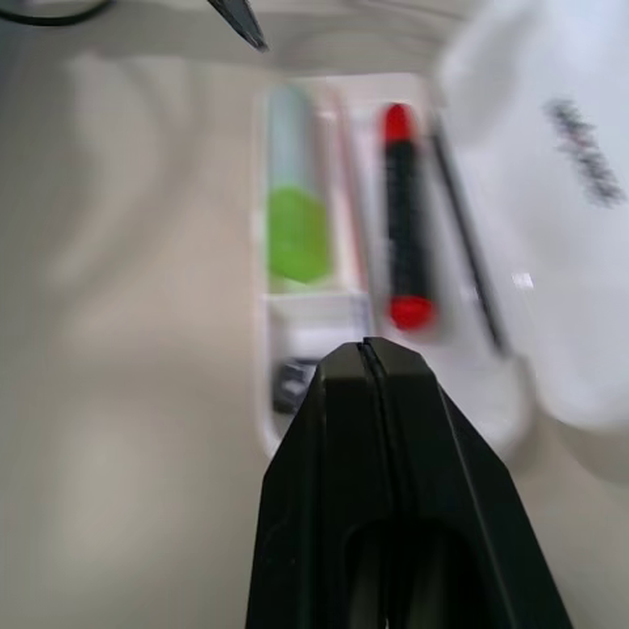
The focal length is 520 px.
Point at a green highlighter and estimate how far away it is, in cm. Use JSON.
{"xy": [298, 222], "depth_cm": 19.6}
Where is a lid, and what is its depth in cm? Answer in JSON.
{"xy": [595, 114], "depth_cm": 16.1}
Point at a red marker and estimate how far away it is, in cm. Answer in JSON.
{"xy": [412, 307], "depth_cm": 17.9}
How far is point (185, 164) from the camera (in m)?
0.250
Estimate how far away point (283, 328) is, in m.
0.188
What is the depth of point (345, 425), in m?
0.067
